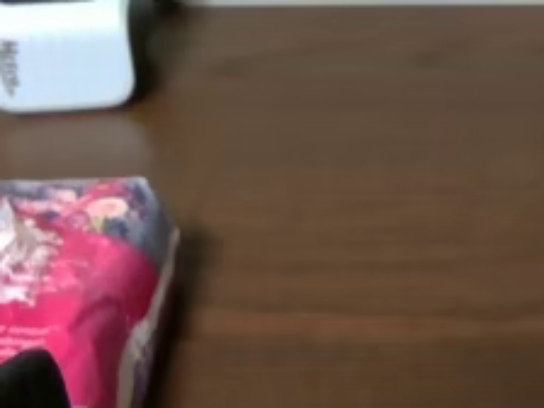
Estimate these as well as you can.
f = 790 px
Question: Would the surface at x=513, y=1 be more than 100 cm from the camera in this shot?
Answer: No.

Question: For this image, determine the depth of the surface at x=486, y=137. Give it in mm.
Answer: About 433 mm.

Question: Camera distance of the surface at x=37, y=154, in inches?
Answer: About 18.7 in.

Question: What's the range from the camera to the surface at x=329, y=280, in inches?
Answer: About 14.1 in.

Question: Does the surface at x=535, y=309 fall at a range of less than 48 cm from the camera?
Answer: Yes.

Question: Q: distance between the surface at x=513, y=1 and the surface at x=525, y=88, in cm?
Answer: About 13.7 cm.

